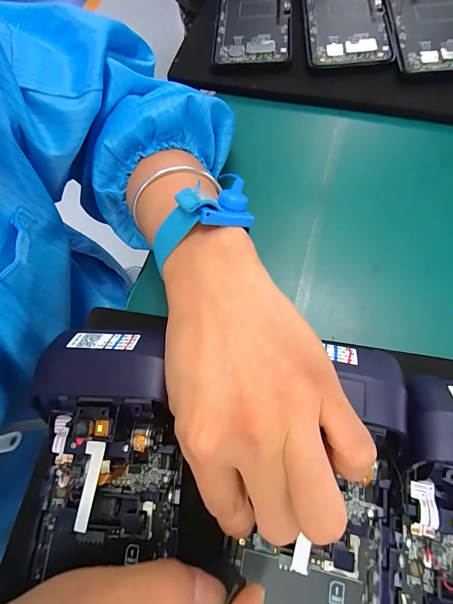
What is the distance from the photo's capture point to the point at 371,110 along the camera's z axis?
0.269m

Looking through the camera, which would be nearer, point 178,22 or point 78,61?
point 78,61

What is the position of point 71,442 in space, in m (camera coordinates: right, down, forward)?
(-0.085, 0.076, 0.189)

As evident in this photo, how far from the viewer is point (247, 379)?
0.435 feet

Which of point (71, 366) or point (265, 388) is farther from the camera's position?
point (71, 366)

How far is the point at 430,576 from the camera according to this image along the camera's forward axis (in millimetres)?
165

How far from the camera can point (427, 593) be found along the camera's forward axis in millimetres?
163

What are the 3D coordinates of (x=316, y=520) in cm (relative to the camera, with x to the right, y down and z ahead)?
(3.1, 7.4, 11.7)

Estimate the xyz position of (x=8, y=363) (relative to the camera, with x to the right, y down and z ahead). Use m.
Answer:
(-0.134, 0.036, 0.206)

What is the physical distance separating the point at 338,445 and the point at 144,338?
11.4cm

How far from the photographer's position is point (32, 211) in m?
0.204

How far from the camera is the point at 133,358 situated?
177 millimetres

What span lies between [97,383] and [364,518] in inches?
6.11

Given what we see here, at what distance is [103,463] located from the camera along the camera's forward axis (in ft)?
0.609

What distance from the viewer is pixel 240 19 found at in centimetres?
30.9

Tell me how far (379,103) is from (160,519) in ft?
1.155

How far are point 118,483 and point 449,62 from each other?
0.407m

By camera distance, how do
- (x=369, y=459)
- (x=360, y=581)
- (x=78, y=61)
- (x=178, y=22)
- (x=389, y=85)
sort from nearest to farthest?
(x=369, y=459), (x=360, y=581), (x=78, y=61), (x=389, y=85), (x=178, y=22)

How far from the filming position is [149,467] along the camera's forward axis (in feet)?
0.646

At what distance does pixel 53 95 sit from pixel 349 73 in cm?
25.4

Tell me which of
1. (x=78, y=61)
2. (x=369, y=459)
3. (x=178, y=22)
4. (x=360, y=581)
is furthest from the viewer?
(x=178, y=22)

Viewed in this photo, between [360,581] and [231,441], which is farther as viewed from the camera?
[360,581]

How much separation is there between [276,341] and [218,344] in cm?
2.6
